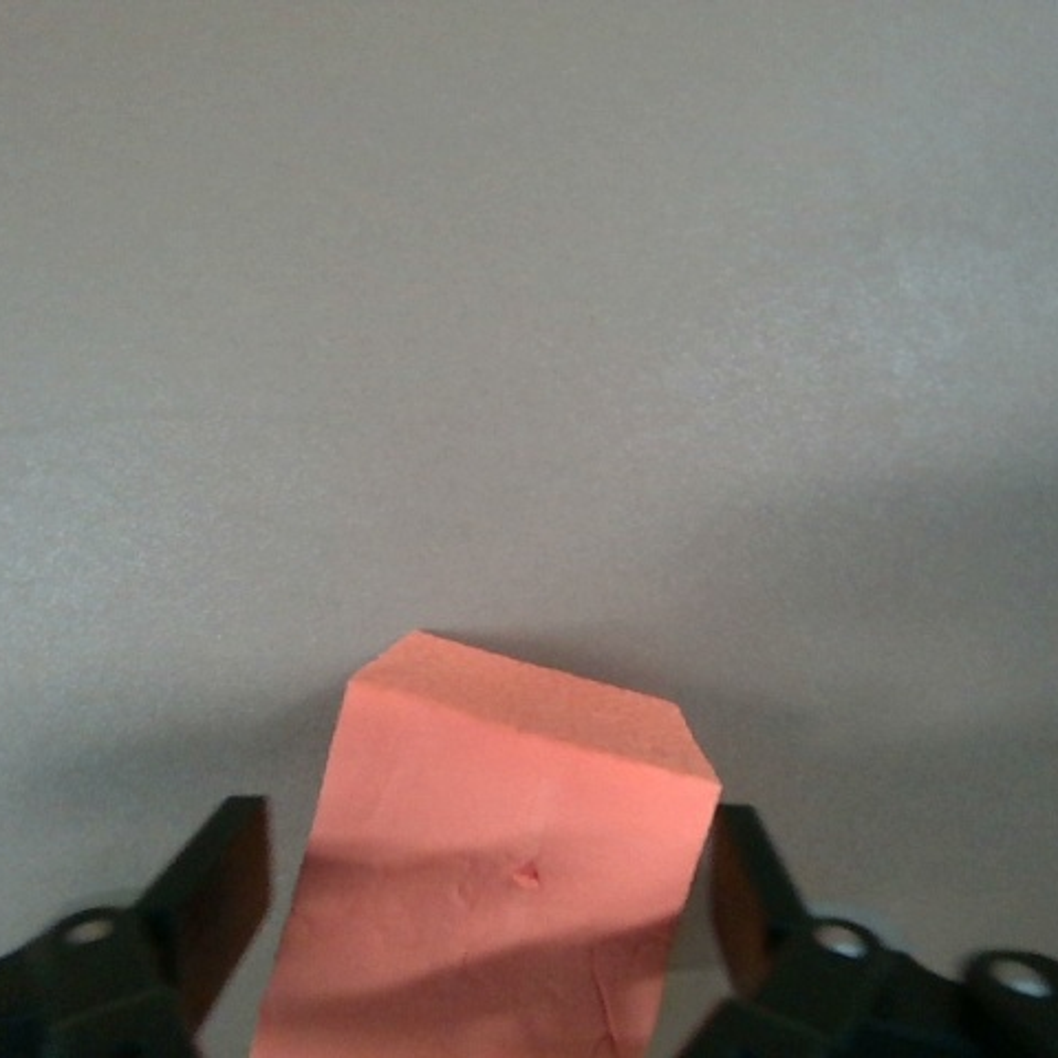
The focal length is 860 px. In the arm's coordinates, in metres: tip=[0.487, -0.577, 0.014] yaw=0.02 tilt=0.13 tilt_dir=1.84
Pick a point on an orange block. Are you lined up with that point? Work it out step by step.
Orange block: at (516, 810)
Going straight down, the gripper lands at: (491, 861)
Error right in the picture: about 0.008 m
Error up in the picture: about 0.021 m
Picture right, in the arm's axes = (cos(yaw), sin(yaw)) = (cos(0.02), sin(0.02)) = (1.000, 0.020)
Picture up, in the arm's axes = (-sin(yaw), cos(yaw)) = (-0.020, 1.000)
Move = error right * picture right + error up * picture up = 0.008 * (1.000, 0.020) + 0.021 * (-0.020, 1.000) = (0.008, 0.021) m
Target = tip + move = (0.487, -0.577) + (0.008, 0.021) = (0.495, -0.556) m
Length of the move = sqrt(0.008^2 + 0.021^2) = 0.022 m
Lined up (within 0.02 m)? 0.022 >= 0.02, so no
